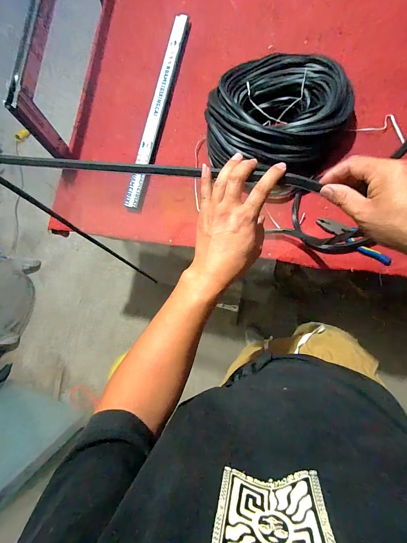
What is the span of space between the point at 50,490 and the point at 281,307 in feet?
4.119

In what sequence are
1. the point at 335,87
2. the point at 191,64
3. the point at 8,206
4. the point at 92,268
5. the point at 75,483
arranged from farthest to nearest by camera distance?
the point at 8,206
the point at 92,268
the point at 191,64
the point at 335,87
the point at 75,483

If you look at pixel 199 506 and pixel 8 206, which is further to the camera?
pixel 8 206

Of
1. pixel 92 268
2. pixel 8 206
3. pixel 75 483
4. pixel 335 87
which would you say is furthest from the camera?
pixel 8 206

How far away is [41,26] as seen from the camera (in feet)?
2.333

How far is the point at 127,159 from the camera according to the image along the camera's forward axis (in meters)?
0.913

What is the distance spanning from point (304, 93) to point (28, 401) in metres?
2.361

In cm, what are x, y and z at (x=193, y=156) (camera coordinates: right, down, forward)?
(-3.1, -36.1, 80.6)

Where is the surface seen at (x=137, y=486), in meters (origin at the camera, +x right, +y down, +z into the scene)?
(-0.060, 0.197, 0.236)

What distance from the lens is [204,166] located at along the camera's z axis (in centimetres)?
38.2

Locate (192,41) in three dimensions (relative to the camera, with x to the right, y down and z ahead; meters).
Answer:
(-0.036, -0.784, 0.877)

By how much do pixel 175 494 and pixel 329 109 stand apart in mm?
782

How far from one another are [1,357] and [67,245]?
3.188 ft

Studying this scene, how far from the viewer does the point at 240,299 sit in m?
1.449

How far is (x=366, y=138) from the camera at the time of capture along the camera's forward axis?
2.274 ft

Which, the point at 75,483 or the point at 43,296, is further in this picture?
the point at 43,296

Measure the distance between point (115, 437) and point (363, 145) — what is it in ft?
2.775

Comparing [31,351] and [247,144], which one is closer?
[247,144]

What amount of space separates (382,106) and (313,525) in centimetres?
91.3

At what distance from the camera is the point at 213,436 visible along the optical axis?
28.7cm

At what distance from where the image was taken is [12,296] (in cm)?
187.0

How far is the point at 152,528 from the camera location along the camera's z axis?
19.7 centimetres

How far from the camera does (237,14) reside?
85.6 centimetres
